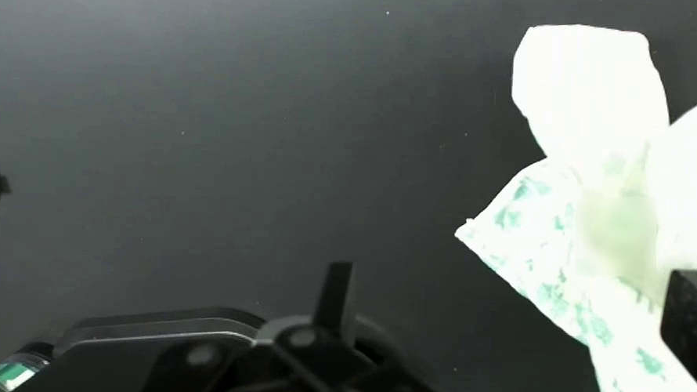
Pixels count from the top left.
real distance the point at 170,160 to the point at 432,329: 0.237 metres
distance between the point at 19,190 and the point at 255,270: 0.226 metres
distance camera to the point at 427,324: 0.419 metres
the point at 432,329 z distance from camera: 0.420 metres
